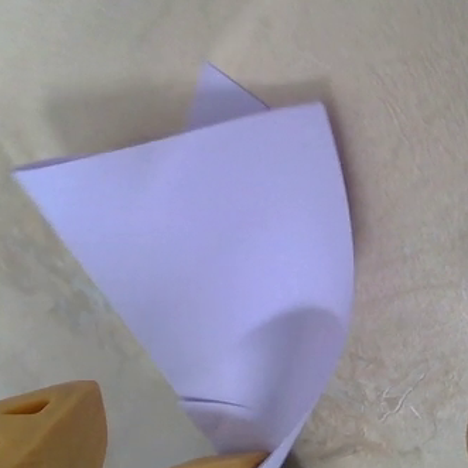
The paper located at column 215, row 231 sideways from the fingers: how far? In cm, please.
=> 2.0 cm left
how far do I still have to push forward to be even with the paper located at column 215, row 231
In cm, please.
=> 6.3 cm
